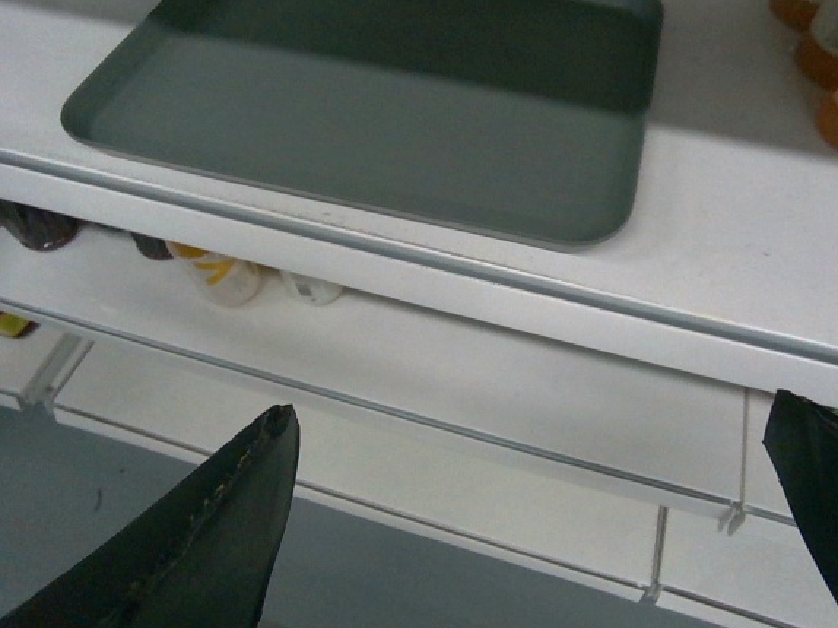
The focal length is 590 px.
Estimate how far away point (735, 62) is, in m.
0.397
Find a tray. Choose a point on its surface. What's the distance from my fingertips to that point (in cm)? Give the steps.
Where the fingertips would meet: pixel (528, 418), depth ≈ 10.1 cm
Tray: pixel (381, 88), depth ≈ 38.3 cm
Ahead = object depth − fingertip depth = 38.3 − 10.1 = 28.2 cm
Right of the fingertips ≈ -7.1 cm
Down from the fingertips ≈ -15.3 cm
Total distance = √(ahead² + right² + down²) = √(28.2² + (-7.1)² + (-15.3)²) = 32.9 cm
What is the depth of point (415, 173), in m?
0.339
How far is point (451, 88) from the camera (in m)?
0.382
